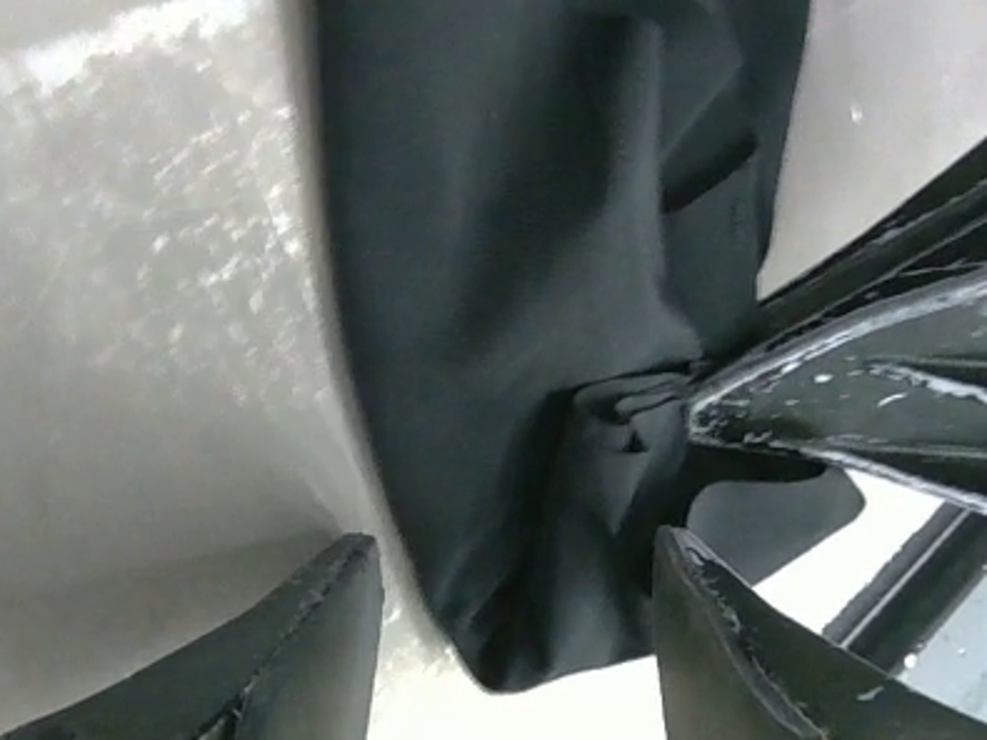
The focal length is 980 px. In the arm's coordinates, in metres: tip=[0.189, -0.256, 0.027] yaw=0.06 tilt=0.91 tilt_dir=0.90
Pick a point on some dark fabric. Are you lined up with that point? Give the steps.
Dark fabric: at (560, 16)
Where the gripper would land if lowered vertically: (469, 536)
Offset right in the image: about 0.018 m
Offset up in the image: about 0.080 m
Image right, in the arm's axes = (cos(yaw), sin(yaw)) = (cos(0.06), sin(0.06)) = (0.998, 0.060)
Image up, in the arm's axes = (-sin(yaw), cos(yaw)) = (-0.060, 0.998)
Move = offset right * image right + offset up * image up = 0.018 * (0.998, 0.060) + 0.080 * (-0.060, 0.998) = (0.013, 0.081) m
Target = tip + move = (0.189, -0.256) + (0.013, 0.081) = (0.202, -0.175) m
Distance to move = sqrt(0.013^2 + 0.081^2) = 0.082 m
Lined up (within 0.02 m)? 0.082 >= 0.02, so no
